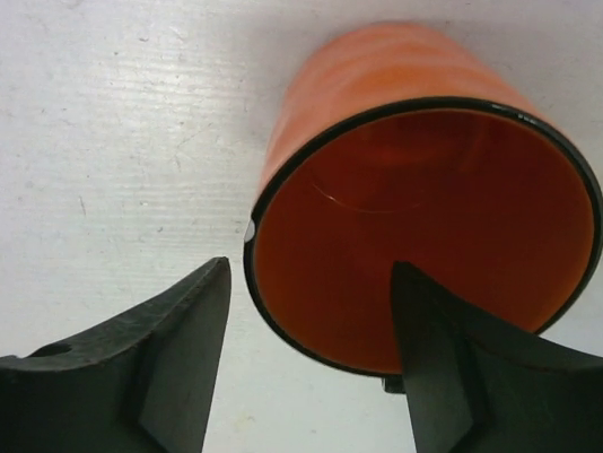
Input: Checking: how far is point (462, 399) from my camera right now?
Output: Looks like 76 mm.
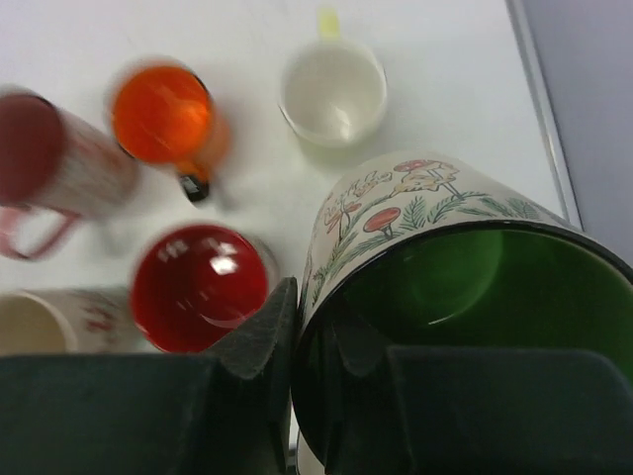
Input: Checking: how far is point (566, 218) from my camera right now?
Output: Looks like 407 mm.
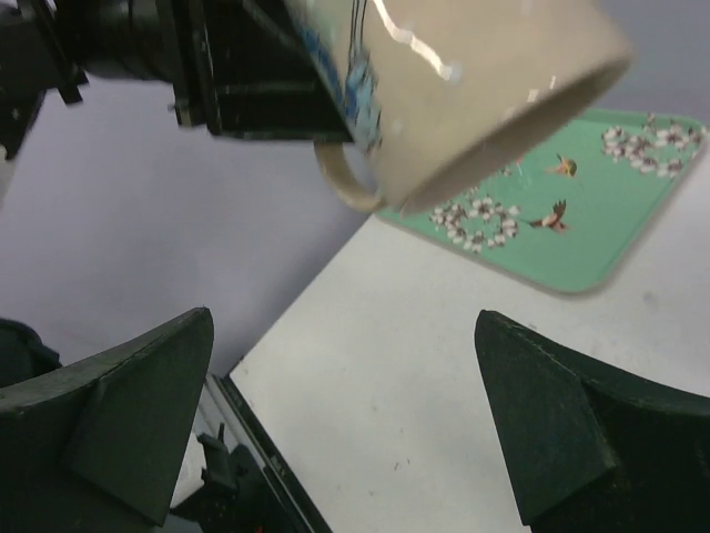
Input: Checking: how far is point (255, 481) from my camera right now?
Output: Looks like 582 mm.
